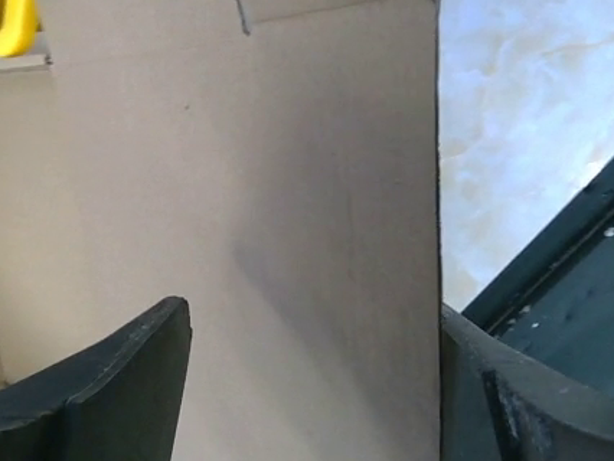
depth reading for the point at (492, 347) (m) ... 0.104
depth reading for the point at (26, 65) (m) ... 0.281
depth reading for the point at (457, 46) (m) ... 0.258
depth reading for the point at (474, 199) (m) ... 0.275
depth reading for the point at (470, 166) (m) ... 0.271
depth reading for the point at (431, 421) (m) ... 0.129
the point at (431, 421) ↔ the point at (492, 347) distance (m) ... 0.034
the point at (551, 450) distance from lens (m) ... 0.066
